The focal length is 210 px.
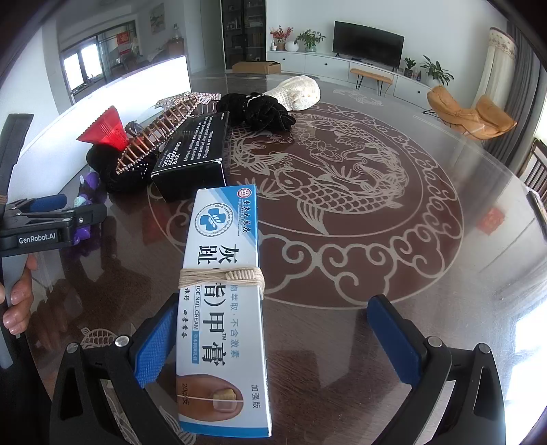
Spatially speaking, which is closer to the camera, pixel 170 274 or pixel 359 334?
pixel 359 334

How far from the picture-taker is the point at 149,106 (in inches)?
11.80

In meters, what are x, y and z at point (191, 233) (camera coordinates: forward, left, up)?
(0.109, 0.047, 0.001)

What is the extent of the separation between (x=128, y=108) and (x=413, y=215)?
0.457 meters

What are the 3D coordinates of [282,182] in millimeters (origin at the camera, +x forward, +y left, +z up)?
(177, -5, 45)

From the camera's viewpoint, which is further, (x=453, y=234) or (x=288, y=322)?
(x=453, y=234)

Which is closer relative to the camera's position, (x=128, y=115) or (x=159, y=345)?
(x=159, y=345)

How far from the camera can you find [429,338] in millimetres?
61

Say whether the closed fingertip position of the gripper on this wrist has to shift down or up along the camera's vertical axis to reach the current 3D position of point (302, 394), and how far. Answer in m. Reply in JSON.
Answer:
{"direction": "down", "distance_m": 0.046}

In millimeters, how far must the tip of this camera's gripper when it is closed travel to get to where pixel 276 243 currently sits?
33

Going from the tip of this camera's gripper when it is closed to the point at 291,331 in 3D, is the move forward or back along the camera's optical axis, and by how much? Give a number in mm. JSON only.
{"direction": "back", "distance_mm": 22}

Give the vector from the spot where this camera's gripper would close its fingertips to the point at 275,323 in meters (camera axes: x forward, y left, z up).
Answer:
(-0.019, 0.002, -0.013)

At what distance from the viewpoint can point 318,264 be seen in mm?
132

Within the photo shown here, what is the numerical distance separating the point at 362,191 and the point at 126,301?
0.207m

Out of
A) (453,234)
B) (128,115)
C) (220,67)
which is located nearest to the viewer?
(453,234)

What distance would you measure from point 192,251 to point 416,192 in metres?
0.205

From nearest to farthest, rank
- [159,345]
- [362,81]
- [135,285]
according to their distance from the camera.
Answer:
[159,345] < [135,285] < [362,81]

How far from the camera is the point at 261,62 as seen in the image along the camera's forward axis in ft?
6.943

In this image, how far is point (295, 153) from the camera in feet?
0.671

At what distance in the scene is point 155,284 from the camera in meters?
0.122

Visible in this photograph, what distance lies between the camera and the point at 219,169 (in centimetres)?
14.5

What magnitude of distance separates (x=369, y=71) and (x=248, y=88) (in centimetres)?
251.5

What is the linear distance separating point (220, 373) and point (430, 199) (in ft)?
0.743

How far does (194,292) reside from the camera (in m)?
0.092

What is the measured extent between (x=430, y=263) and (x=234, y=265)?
142mm

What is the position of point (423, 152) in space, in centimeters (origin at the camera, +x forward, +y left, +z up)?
(22.7, -20.7, 11.6)

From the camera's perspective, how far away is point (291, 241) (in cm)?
14.2
